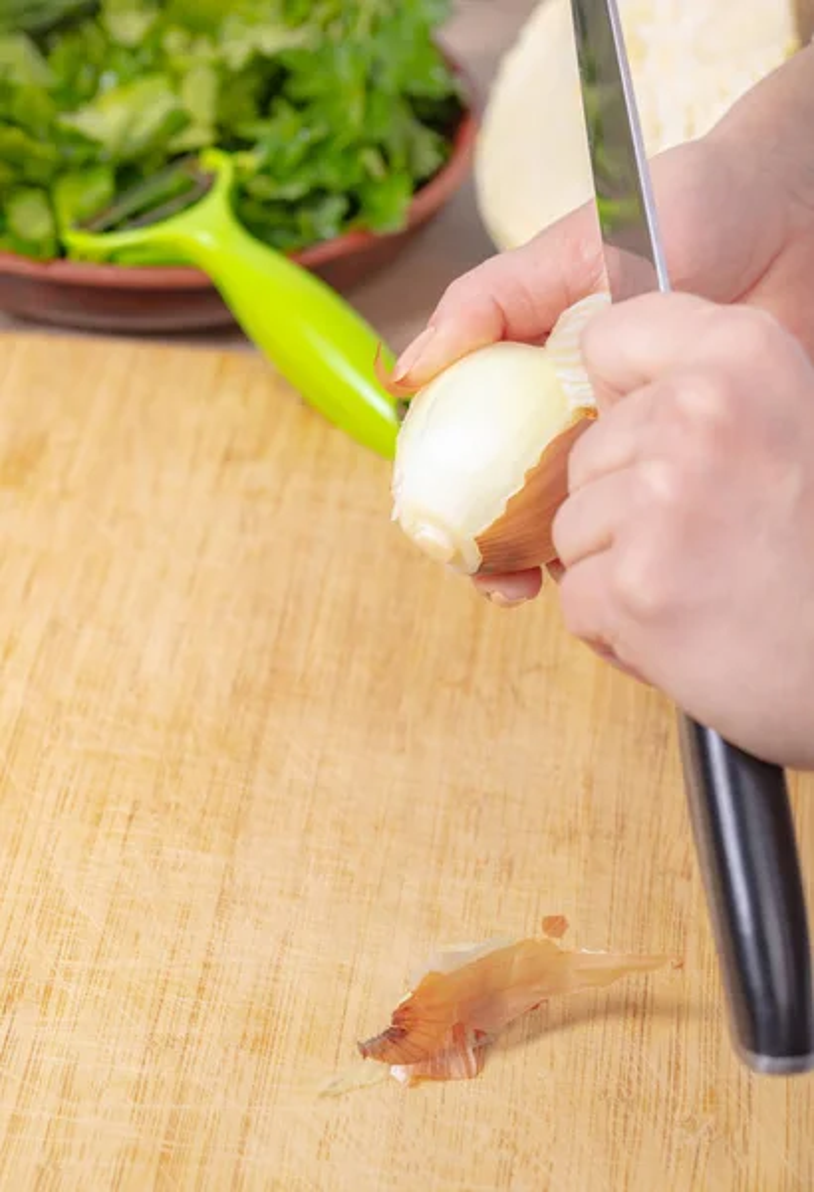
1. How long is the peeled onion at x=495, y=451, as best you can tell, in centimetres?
That's around 7 cm.
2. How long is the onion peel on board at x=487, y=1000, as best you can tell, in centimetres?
That's around 8 cm.
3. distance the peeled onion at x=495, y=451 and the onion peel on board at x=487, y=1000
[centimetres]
roughly 13 cm
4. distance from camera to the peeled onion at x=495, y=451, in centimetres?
It's 55 cm away.
